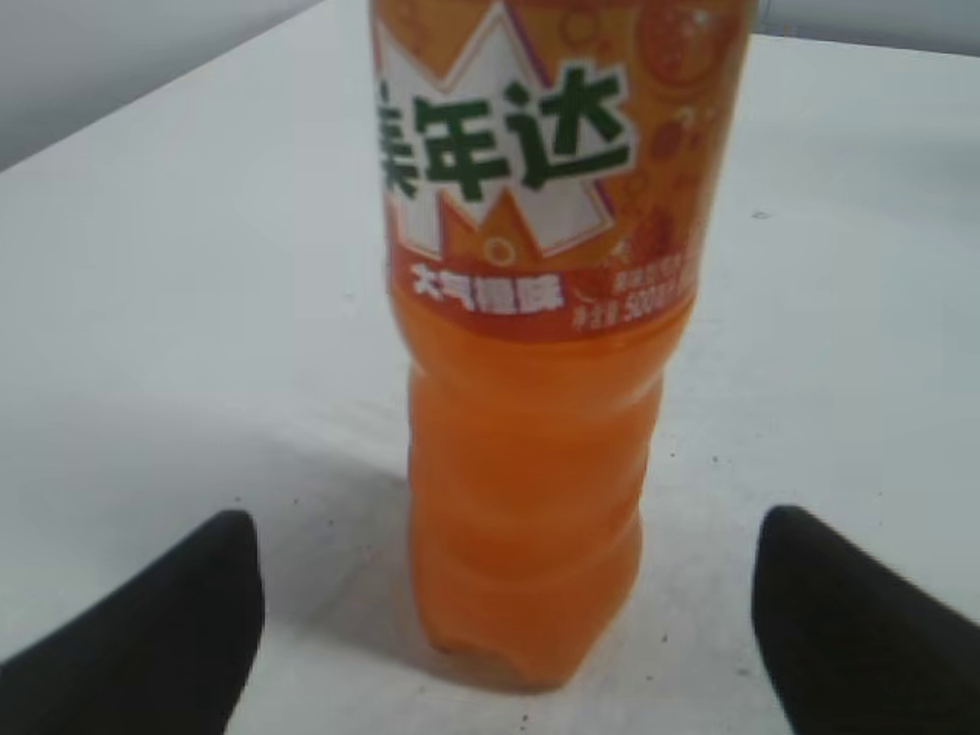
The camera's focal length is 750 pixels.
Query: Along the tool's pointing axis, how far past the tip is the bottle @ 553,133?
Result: Approx. 5 millimetres.
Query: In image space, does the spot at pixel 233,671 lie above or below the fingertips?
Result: Below.
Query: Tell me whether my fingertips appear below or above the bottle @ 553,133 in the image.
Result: Below.
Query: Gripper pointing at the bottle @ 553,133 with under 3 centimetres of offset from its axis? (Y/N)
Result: N
